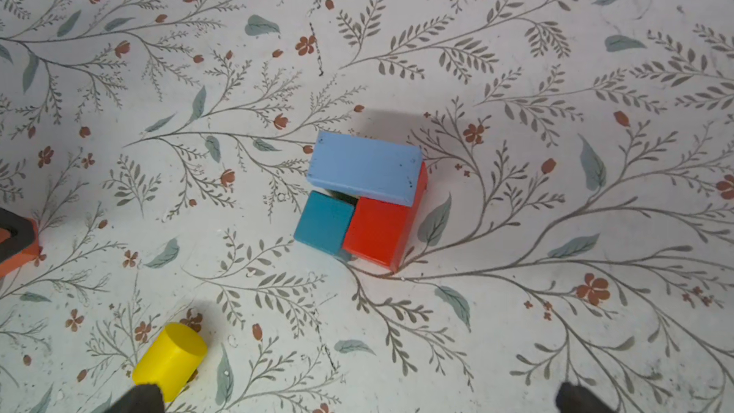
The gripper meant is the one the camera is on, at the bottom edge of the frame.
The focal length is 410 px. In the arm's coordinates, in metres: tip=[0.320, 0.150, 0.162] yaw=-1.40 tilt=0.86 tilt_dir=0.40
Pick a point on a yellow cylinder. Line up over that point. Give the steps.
Yellow cylinder: pixel (172, 360)
Where the gripper would land: (426, 369)
Gap right in the image: about -0.141 m
Gap up in the image: about 0.004 m
Image right, in the arm's axes = (cos(yaw), sin(yaw)) = (cos(-1.40), sin(-1.40)) = (0.170, -0.985)
Image up, in the arm's axes = (-sin(yaw), cos(yaw)) = (0.985, 0.170)
Move = gap right * image right + gap up * image up = -0.141 * (0.170, -0.985) + 0.004 * (0.985, 0.170) = (-0.020, 0.140) m
Target = tip + move = (0.320, 0.150) + (-0.020, 0.140) = (0.300, 0.290) m
Distance to move = sqrt((-0.020)^2 + 0.140^2) = 0.141 m
Lined up already (within 0.02 m)? 0.141 >= 0.02, so no
